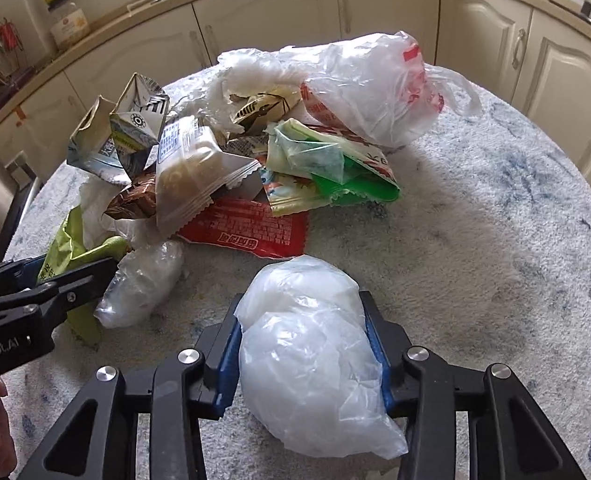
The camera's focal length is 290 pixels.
Tell me if the crumpled white plastic bag located at [311, 349] is beyond 0.05 m from the camera.
Answer: yes
need distance the point at [265, 379] to the crumpled white plastic bag located at [311, 349]
Answer: 0.016 m
Say the depth of the red wrapper located at [246, 233].
Answer: 0.137 m
Measure how far the green wrapper located at [330, 172] and the red-printed plastic bag located at [372, 93] are from each other.
Answer: 0.041 m
In the actual world, the red wrapper located at [246, 233] is how far from the point at [359, 22]?
Answer: 0.881 m
The point at [265, 379] or the green wrapper located at [330, 172]: which one is nearer the camera?
Answer: the point at [265, 379]
Please tell me whether the red-printed plastic bag located at [372, 93] or the point at [405, 401] is farther from the camera.
Answer: the red-printed plastic bag located at [372, 93]
